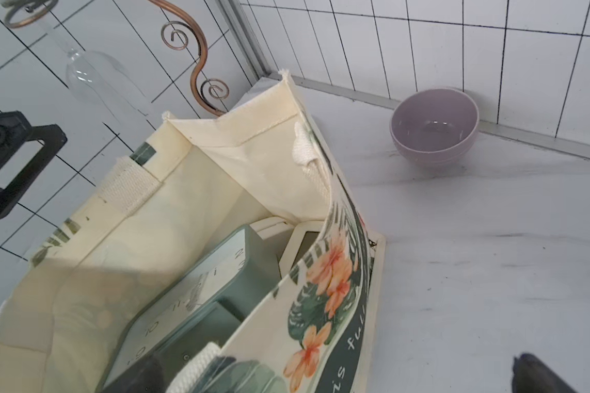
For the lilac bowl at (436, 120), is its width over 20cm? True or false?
false

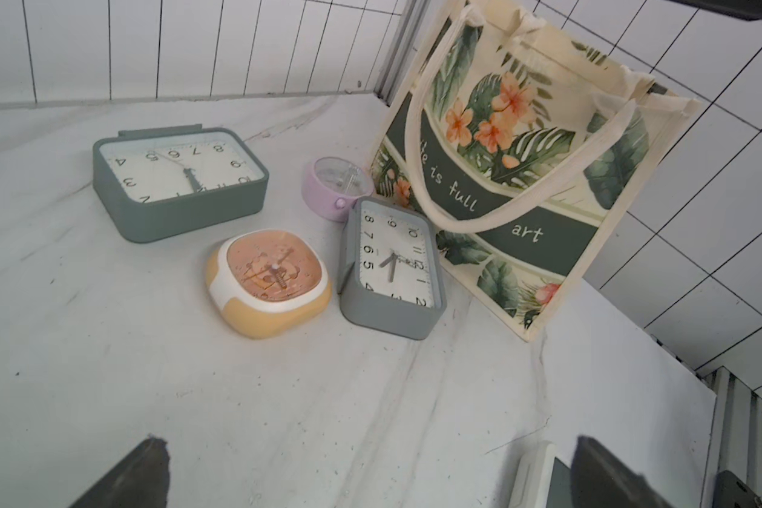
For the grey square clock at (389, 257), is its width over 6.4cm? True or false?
true

